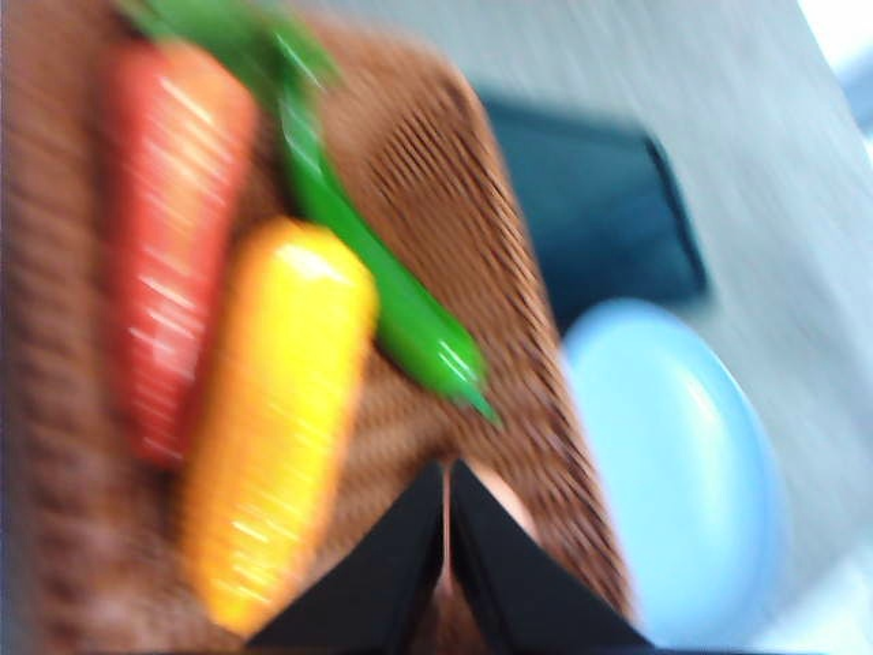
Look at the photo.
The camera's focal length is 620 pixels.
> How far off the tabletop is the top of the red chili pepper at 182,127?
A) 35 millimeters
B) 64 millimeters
B
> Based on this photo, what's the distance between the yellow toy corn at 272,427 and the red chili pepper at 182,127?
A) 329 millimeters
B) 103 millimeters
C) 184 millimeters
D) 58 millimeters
B
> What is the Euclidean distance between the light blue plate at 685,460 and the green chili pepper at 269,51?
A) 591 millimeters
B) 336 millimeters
B
